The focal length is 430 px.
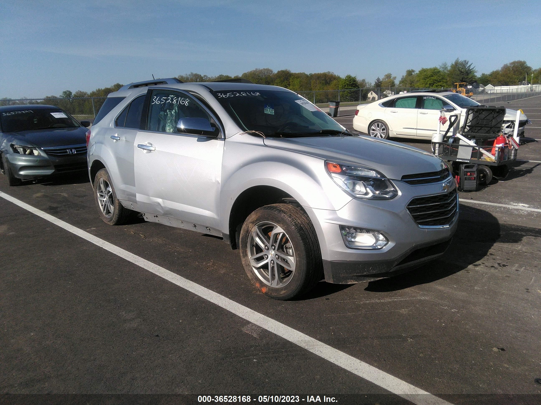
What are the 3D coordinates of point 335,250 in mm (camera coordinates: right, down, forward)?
(493, 363, 3291)

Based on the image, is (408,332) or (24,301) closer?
(408,332)

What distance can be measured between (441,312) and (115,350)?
2492 mm

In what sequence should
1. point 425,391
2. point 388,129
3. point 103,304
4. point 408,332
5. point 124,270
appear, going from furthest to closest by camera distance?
point 388,129, point 124,270, point 103,304, point 408,332, point 425,391

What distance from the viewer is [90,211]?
700cm

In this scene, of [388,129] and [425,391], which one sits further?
[388,129]

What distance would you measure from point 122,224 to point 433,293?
165 inches

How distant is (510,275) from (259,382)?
9.26 ft

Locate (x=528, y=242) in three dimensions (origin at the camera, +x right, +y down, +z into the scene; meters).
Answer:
(2.98, 0.46, 5.01)

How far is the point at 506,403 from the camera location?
2.44m

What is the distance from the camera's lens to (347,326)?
10.8 feet

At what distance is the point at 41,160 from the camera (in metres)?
8.88

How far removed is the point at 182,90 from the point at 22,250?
276 cm

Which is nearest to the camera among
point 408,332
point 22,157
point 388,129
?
point 408,332

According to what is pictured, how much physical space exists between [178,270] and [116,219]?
1.87m

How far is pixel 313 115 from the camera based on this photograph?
491cm

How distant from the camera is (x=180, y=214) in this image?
4559mm

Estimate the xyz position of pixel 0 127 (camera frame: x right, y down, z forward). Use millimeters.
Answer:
(-6069, -1694, 9742)

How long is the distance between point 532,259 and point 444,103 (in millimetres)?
9332

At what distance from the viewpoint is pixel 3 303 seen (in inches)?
152

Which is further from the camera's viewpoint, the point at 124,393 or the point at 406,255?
the point at 406,255

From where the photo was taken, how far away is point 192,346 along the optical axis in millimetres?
3072

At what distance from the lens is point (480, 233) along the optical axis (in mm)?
5367
